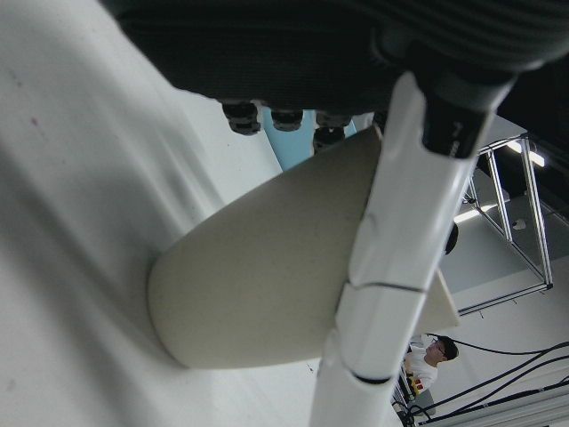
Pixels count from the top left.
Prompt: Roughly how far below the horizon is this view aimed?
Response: 11 degrees

